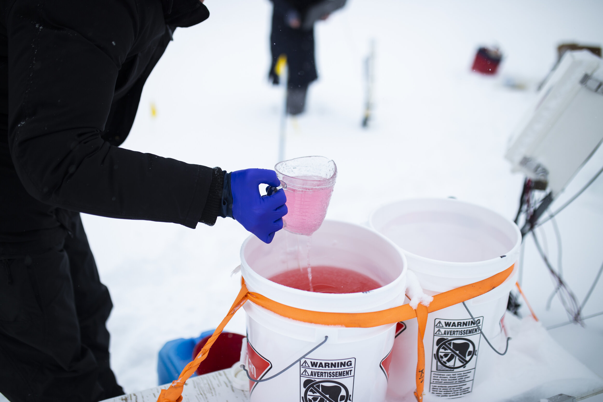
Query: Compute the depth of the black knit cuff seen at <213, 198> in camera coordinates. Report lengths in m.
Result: 0.715 m
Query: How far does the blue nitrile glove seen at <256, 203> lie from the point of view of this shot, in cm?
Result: 72.6 cm
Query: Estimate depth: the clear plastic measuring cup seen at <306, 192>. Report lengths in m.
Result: 0.780 m
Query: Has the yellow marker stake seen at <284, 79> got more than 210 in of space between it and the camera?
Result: no
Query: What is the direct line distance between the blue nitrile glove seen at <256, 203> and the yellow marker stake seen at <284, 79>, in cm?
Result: 173.8 cm
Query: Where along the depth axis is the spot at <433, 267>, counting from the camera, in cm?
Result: 79.0 cm
